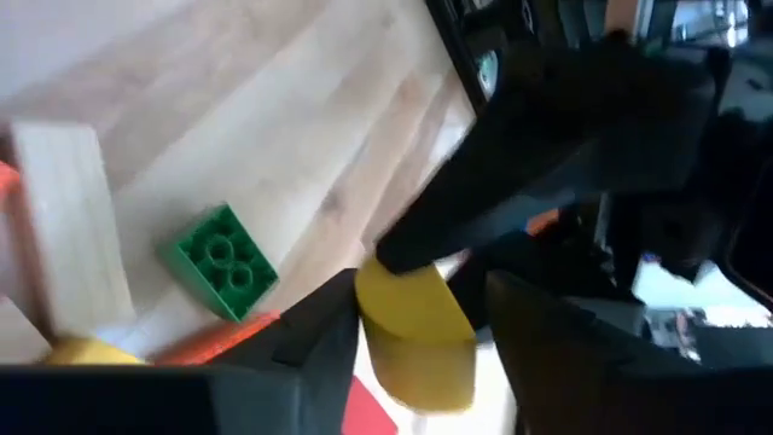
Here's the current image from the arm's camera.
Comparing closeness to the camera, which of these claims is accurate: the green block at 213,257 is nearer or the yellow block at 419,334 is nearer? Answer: The yellow block is nearer.
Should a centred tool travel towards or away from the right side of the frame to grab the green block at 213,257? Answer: Away from.
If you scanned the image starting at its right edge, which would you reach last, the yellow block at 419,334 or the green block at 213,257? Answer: The green block.
